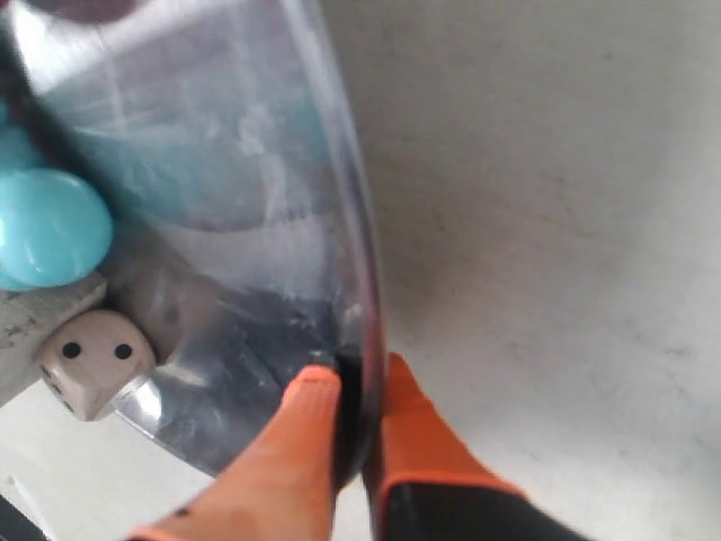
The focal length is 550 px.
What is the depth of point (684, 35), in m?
0.08
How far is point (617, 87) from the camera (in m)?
0.09
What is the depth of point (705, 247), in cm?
9.3
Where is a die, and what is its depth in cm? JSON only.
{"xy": [98, 357], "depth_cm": 17.6}
